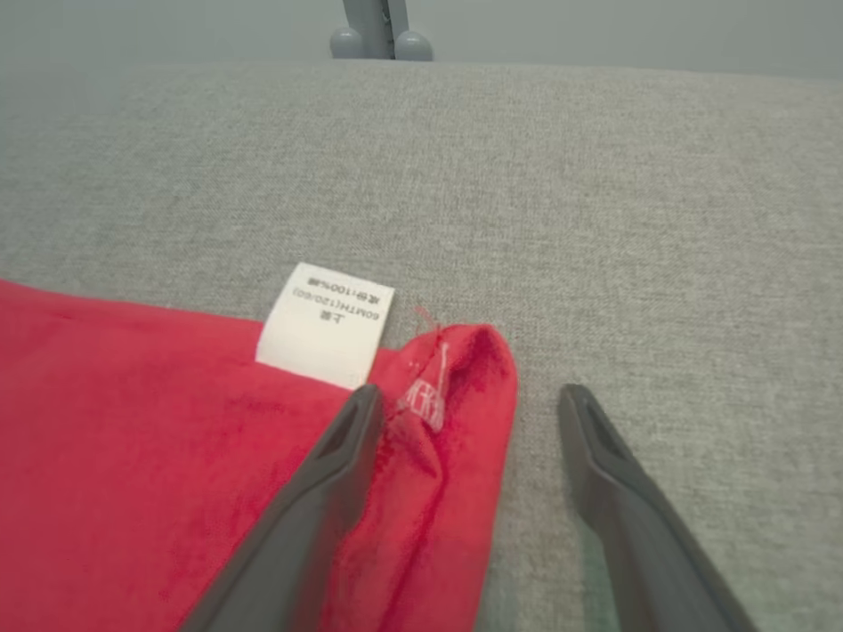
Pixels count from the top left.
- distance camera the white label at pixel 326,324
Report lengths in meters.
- 0.106 m, roughly.
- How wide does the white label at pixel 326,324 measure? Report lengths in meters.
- Best guess: 0.027 m.
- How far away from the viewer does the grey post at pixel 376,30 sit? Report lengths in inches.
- It's 18.7 in away.
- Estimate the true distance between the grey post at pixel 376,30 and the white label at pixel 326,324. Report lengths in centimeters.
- Around 51.4 cm.
